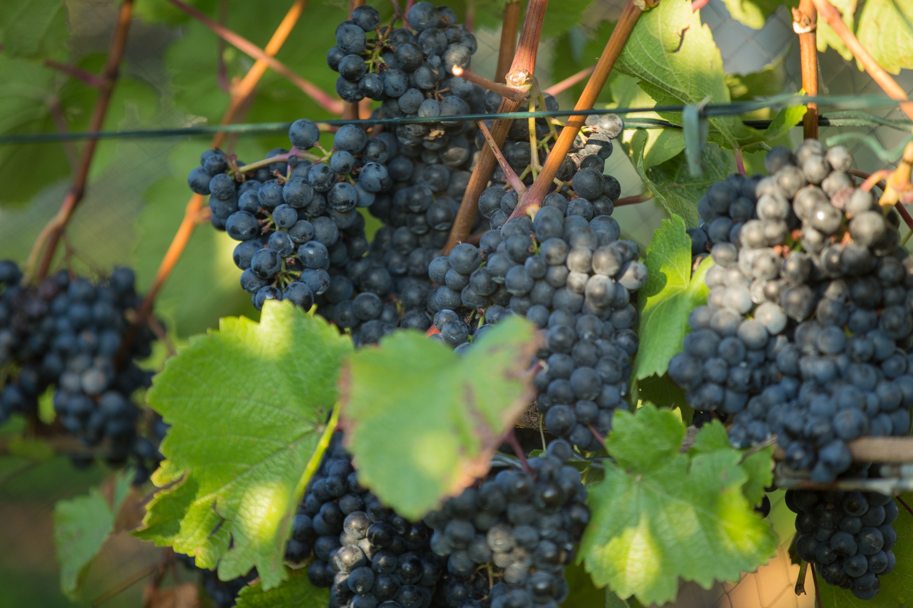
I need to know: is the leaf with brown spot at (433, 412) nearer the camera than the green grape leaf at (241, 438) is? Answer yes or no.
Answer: Yes
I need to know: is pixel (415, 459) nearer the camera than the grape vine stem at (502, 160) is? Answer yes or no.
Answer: Yes
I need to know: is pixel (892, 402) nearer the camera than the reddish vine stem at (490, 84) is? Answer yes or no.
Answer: Yes
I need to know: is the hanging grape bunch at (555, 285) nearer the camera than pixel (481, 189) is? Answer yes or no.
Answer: Yes
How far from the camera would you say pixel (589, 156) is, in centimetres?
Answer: 50.4
